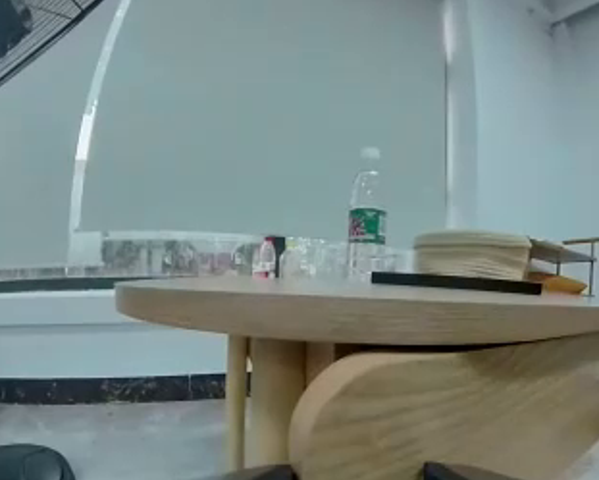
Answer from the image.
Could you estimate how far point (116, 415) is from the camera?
2.8 feet

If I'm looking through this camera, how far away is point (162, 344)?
3.3 feet

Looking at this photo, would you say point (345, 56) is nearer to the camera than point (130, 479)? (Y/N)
N

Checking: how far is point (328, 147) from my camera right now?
4.9 feet

